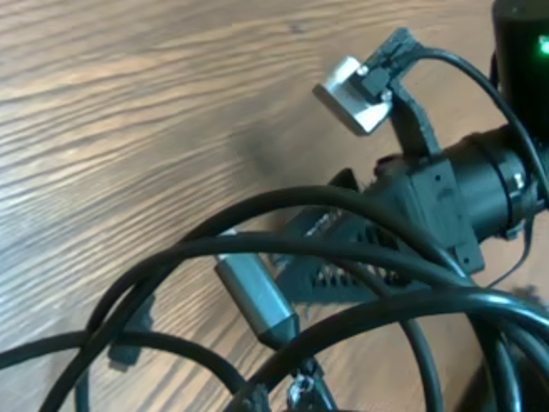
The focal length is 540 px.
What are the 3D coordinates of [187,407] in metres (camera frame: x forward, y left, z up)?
(0.293, 0.047, -0.110)

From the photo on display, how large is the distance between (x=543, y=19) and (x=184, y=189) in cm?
21.5

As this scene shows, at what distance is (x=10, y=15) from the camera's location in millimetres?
294

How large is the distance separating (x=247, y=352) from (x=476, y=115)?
47.3 cm

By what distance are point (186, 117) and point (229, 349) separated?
0.489 ft

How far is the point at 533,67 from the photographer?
27.1 centimetres

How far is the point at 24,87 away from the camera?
0.287 metres

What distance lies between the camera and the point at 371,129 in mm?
302

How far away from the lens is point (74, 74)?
12.16 inches

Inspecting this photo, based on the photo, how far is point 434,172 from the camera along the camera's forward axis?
27.5 cm

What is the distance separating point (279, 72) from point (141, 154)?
0.157 m

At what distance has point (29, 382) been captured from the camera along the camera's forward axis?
9.64 inches

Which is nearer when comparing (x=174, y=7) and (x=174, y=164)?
(x=174, y=164)

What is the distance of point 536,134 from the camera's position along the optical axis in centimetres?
29.5

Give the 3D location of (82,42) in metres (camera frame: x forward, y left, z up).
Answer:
(0.319, 0.111, 0.095)

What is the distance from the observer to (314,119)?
1.461ft

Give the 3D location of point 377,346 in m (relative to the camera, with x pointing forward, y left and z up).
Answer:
(0.414, -0.080, -0.108)

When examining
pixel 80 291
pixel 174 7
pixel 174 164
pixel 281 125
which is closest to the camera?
pixel 80 291

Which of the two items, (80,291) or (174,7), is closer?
(80,291)

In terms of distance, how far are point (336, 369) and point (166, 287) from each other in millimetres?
143

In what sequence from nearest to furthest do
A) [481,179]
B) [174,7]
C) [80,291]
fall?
[80,291] → [481,179] → [174,7]

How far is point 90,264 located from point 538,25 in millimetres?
251
